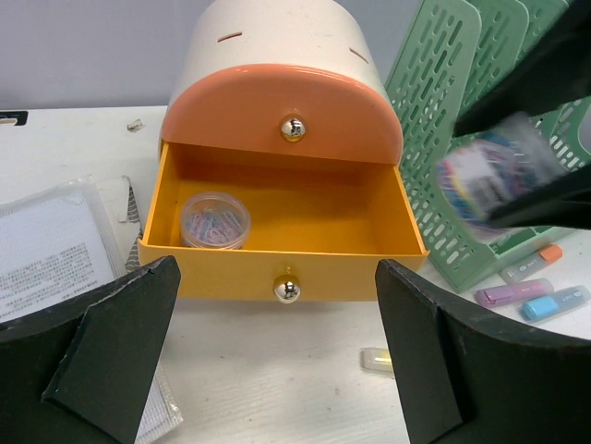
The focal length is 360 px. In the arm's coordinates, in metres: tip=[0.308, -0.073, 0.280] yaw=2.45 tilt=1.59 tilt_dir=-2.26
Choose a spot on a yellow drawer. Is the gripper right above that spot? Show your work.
Yellow drawer: at (327, 217)
Spot straight below the gripper: (238, 418)
Gap right in the image ≈ 0.073 m
Gap up in the image ≈ 0.176 m
Image right, in the arm's axes = (cos(yaw), sin(yaw)) = (cos(2.45), sin(2.45)) = (-0.770, 0.638)
Image up, in the arm's axes = (-sin(yaw), cos(yaw)) = (-0.638, -0.770)
Move = gap right × image right + gap up × image up = 0.073 × (-0.770, 0.638) + 0.176 × (-0.638, -0.770) = (-0.168, -0.089) m
Goal = tip + move = (0.308, -0.073) + (-0.168, -0.089) = (0.140, -0.162) m
Distance to move = √((-0.168)² + (-0.089)²) = 0.190 m
Lined up (within 0.02 m)? 0.190 ≥ 0.02, so no
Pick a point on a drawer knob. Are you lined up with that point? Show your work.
Drawer knob: at (286, 287)
Spot straight below the gripper: (238, 418)
Gap right in the image ≈ 0.024 m
Gap up in the image ≈ 0.064 m
Image right, in the arm's axes = (cos(yaw), sin(yaw)) = (cos(2.45), sin(2.45)) = (-0.770, 0.638)
Image up, in the arm's axes = (-sin(yaw), cos(yaw)) = (-0.638, -0.770)
Move = gap right × image right + gap up × image up = 0.024 × (-0.770, 0.638) + 0.064 × (-0.638, -0.770) = (-0.059, -0.034) m
Goal = tip + move = (0.308, -0.073) + (-0.059, -0.034) = (0.249, -0.107) m
Distance to move = √((-0.059)² + (-0.034)²) = 0.068 m
Lined up (within 0.02 m)? 0.068 ≥ 0.02, so no
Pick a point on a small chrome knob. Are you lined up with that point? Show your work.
Small chrome knob: at (292, 129)
Spot straight below the gripper: (238, 418)
Gap right in the image ≈ 0.015 m
Gap up in the image ≈ 0.163 m
Image right, in the arm's axes = (cos(yaw), sin(yaw)) = (cos(2.45), sin(2.45)) = (-0.770, 0.638)
Image up, in the arm's axes = (-sin(yaw), cos(yaw)) = (-0.638, -0.770)
Move = gap right × image right + gap up × image up = 0.015 × (-0.770, 0.638) + 0.163 × (-0.638, -0.770) = (-0.116, -0.116) m
Goal = tip + move = (0.308, -0.073) + (-0.116, -0.116) = (0.192, -0.189) m
Distance to move = √((-0.116)² + (-0.116)²) = 0.164 m
Lined up (within 0.02 m)? 0.164 ≥ 0.02, so no
